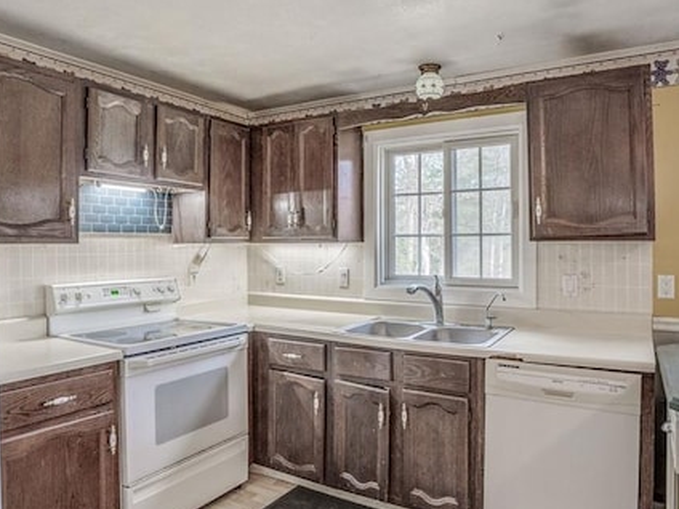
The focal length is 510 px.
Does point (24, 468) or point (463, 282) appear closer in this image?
point (24, 468)

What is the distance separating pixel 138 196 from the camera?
9.70 feet

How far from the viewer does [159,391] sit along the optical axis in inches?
92.4

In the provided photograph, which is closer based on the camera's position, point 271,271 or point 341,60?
point 341,60

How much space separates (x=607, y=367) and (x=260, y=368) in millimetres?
1750

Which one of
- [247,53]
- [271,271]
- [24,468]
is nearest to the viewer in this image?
[24,468]

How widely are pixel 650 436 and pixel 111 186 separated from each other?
2.71 meters

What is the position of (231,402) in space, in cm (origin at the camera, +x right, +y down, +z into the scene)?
(-56, 78, 272)

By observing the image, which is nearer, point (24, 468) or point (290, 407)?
point (24, 468)

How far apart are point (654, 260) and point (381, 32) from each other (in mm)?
1626

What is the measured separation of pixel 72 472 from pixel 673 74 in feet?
10.1

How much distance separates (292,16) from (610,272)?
1.86m

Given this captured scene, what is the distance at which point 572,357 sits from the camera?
196cm

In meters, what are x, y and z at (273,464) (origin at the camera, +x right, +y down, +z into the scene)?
(-0.36, 1.15, 2.82)

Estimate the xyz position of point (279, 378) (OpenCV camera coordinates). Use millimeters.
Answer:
(-317, 666, 2772)

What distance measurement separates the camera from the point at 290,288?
3490 mm

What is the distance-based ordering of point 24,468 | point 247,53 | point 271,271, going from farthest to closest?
1. point 271,271
2. point 247,53
3. point 24,468

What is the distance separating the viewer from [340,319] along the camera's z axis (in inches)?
119

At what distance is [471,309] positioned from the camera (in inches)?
109

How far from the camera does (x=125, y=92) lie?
2.61 m

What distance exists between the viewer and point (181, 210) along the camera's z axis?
3.12m

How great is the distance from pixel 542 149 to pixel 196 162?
1.88 metres

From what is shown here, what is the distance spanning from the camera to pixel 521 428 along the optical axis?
2.06m
